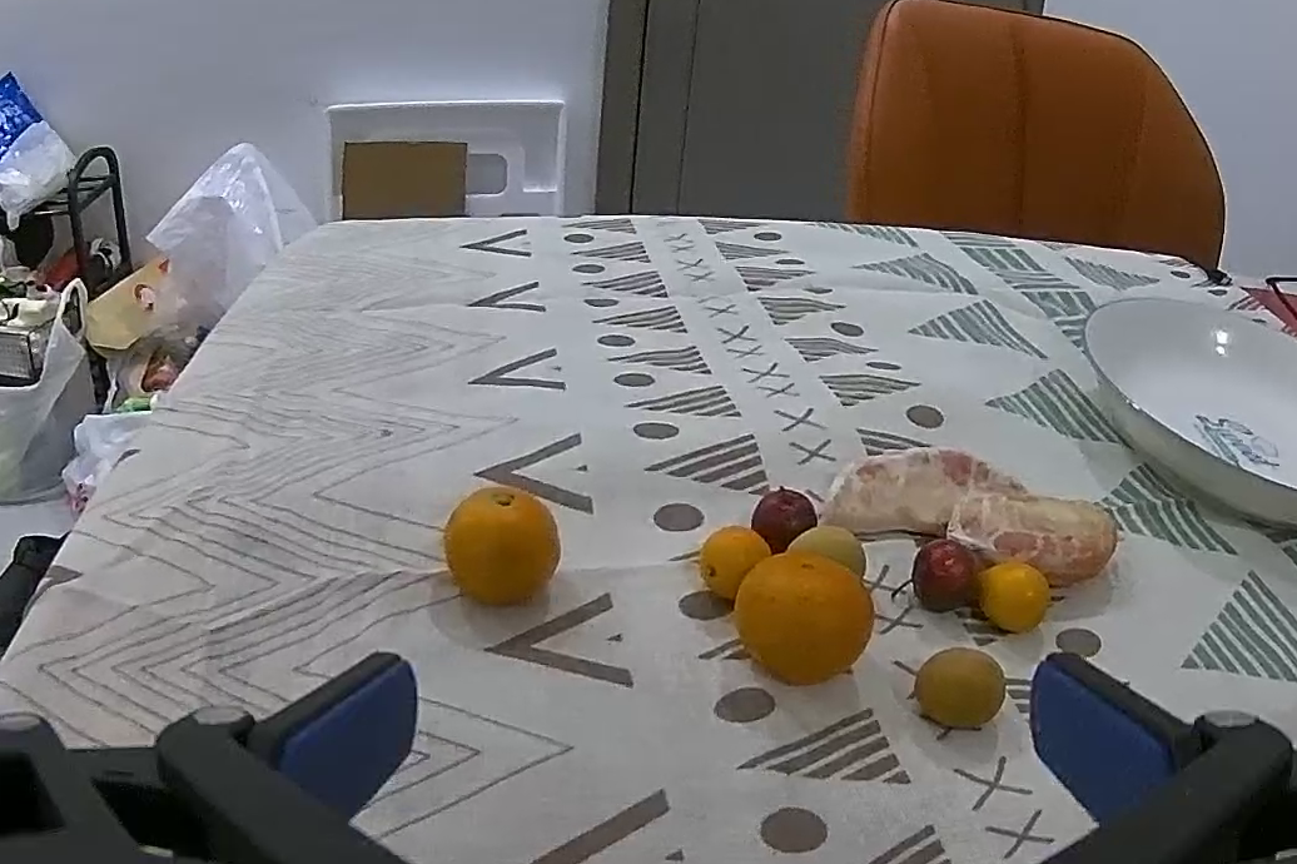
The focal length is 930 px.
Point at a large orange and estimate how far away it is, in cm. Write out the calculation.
Pixel: (804, 611)
Opposite edges: (739, 586), (863, 648)
Apparent size = sqrt((863 - 739)^2 + (648 - 586)^2) = 139 px
Real size ≈ 4.2 cm
Depth = focal length * real size / apparent size = 930 * 4.2 / 139 = 28.1 cm
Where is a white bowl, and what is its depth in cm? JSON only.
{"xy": [1228, 402], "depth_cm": 47.7}
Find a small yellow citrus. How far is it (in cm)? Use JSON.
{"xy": [1013, 595], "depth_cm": 30.9}
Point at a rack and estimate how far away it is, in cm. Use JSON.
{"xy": [95, 177], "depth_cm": 148.4}
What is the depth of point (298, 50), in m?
1.521
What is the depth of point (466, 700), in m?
0.260
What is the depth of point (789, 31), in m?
1.699
